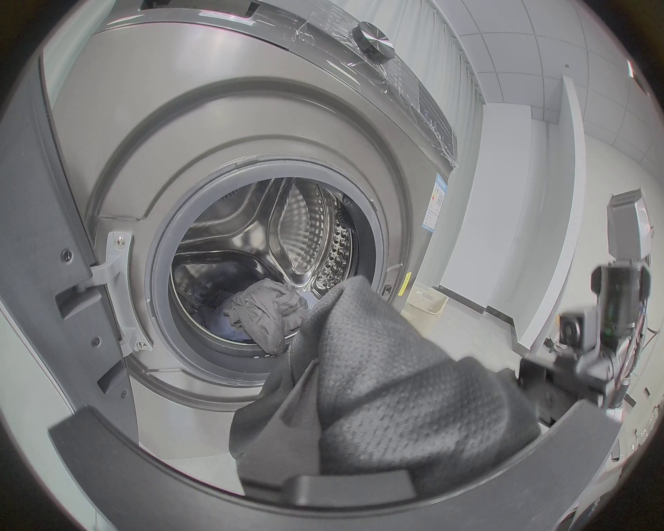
Distance of the spot at pixel (224, 230) from the lens, in centimeters? Use a full sentence. Answer: The distance between the lens and the spot at pixel (224, 230) is 38.0 centimetres.
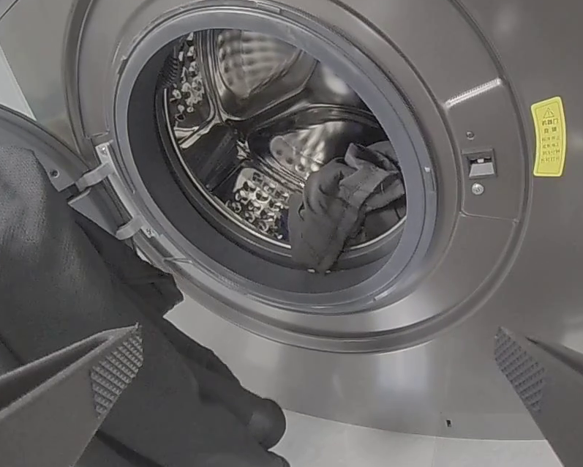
Distance of the spot at pixel (303, 65) from the lens, in centimeters? Use a full sentence. Answer: The distance between the lens and the spot at pixel (303, 65) is 52.6 centimetres.
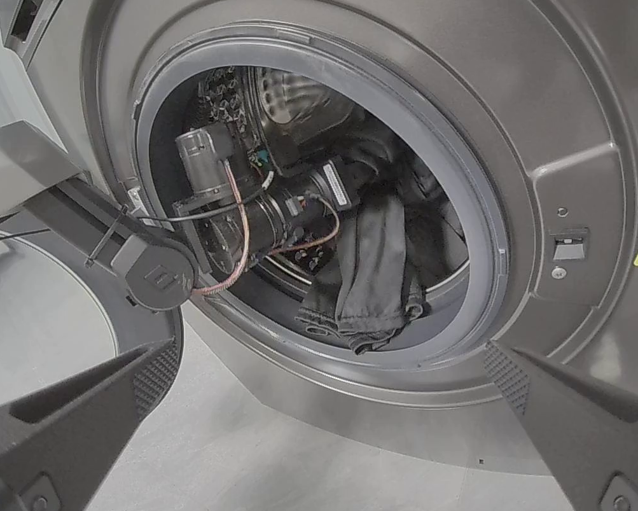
Distance of the spot at pixel (231, 328) from the lens, in centimeters? Use a full sentence. Answer: The distance between the lens and the spot at pixel (231, 328) is 43.6 centimetres.
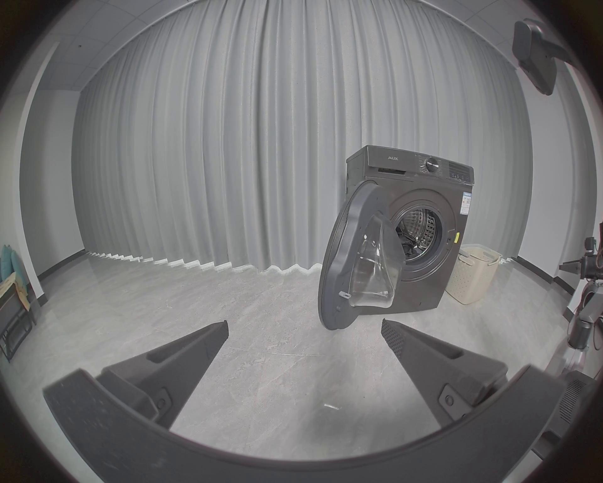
Distance of the spot at pixel (432, 323) from the lens, in centimeters? Use a full sentence. Answer: The distance between the lens and the spot at pixel (432, 323) is 70.0 centimetres.
